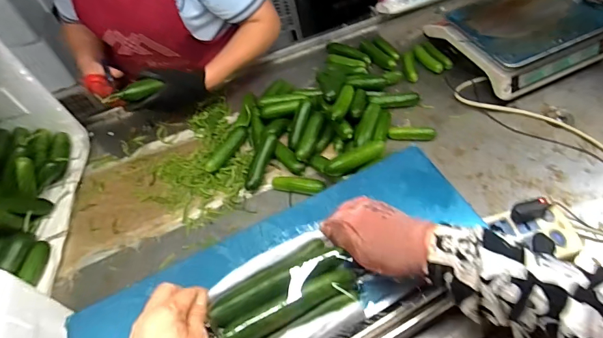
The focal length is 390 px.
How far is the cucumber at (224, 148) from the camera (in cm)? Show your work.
Endpoints: (244, 127), (209, 172)
Physical span: about 12.0 cm
Apparent span = sqrt((244 - 209)^2 + (172 - 127)^2) = 57 px
Distance from the camera = focal length * physical span / apparent span = 390 * 12.0 / 57 = 82.1 cm
